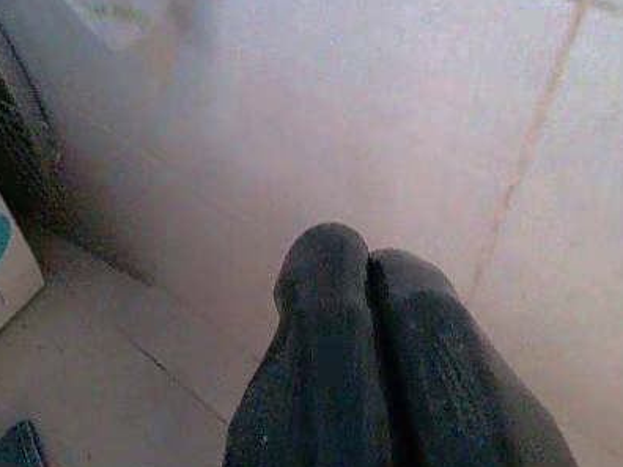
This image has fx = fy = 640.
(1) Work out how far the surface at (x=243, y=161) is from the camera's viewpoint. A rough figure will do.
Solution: The depth is 524 millimeters.
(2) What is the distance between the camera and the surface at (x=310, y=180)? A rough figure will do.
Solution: It's roughly 482 millimeters from the lens.
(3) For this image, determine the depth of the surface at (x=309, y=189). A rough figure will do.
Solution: The surface at (x=309, y=189) sits about 491 millimeters away.
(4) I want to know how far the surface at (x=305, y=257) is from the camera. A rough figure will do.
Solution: About 88 millimeters from the camera.
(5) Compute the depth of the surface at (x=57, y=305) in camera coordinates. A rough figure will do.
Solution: It's roughly 835 millimeters from the lens.
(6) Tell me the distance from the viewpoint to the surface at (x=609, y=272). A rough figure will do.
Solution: 370 millimeters from the camera.
